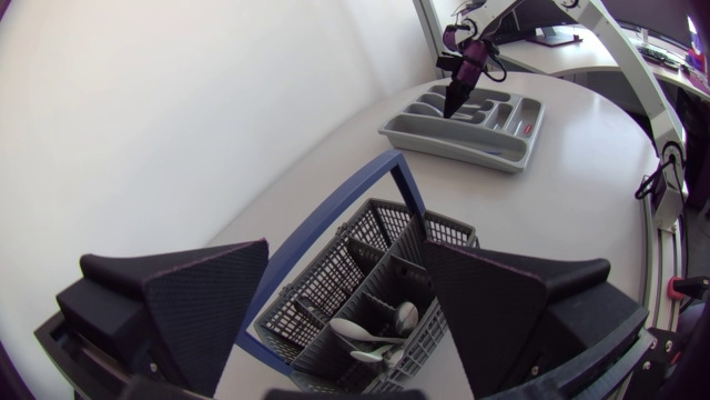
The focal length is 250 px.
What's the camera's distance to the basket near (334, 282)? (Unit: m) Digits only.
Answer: 0.305
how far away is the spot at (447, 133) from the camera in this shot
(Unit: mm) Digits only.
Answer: 543
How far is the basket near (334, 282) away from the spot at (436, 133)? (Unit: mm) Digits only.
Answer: 429
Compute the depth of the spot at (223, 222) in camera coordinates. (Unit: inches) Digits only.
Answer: 26.2
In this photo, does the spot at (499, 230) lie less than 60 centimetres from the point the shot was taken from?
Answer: yes
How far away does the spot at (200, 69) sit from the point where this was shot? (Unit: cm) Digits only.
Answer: 53.9
